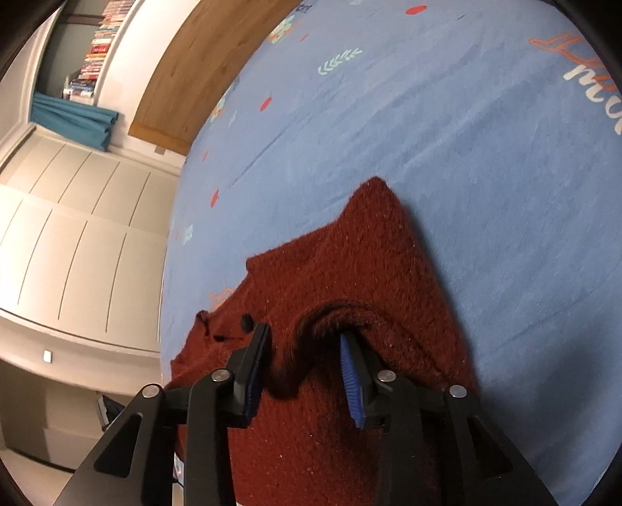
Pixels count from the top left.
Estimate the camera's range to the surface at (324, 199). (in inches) roughly 9.2 inches
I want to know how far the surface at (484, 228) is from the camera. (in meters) roughly 0.117 meters
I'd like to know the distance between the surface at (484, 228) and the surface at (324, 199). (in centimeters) roughly 15.4 centimeters
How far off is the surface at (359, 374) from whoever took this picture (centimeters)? roughly 7.3 centimeters
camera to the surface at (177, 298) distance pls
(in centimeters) roughly 60.4 centimeters
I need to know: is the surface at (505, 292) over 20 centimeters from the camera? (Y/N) N
